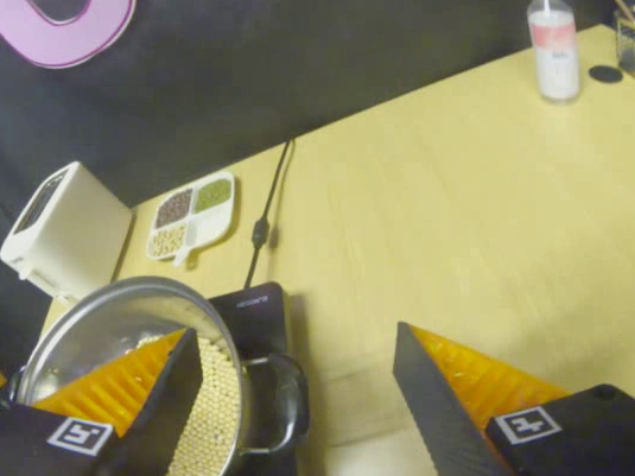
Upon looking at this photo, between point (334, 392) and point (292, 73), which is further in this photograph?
point (292, 73)

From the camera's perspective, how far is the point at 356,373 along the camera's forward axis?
32.5 cm

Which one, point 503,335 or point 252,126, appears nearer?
point 503,335

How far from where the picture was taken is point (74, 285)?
48.2 cm

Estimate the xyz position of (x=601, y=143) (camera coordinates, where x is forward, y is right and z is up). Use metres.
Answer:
(0.349, 0.342, 0.109)

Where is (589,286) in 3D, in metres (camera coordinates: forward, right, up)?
(0.273, 0.239, -0.059)

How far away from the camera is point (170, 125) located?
532 millimetres

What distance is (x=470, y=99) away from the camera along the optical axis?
496mm

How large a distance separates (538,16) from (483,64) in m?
0.193

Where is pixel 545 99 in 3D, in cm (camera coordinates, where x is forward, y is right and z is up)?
(43.0, 32.5, 20.3)

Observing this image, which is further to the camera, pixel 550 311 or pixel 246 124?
pixel 246 124

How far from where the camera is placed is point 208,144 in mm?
574

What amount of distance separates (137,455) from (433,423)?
8.9 cm

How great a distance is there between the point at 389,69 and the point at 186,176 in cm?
39.1

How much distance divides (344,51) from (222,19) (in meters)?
0.182

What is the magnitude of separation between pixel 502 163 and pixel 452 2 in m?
0.281

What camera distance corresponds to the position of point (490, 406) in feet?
0.310

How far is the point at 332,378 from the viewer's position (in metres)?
0.331

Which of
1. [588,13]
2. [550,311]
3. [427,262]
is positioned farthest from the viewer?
[588,13]

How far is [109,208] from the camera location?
1.855 ft

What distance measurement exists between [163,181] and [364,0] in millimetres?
464

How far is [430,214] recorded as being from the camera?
406mm

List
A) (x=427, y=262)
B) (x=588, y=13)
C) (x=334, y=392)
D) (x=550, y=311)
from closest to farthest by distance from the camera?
(x=550, y=311) → (x=334, y=392) → (x=427, y=262) → (x=588, y=13)
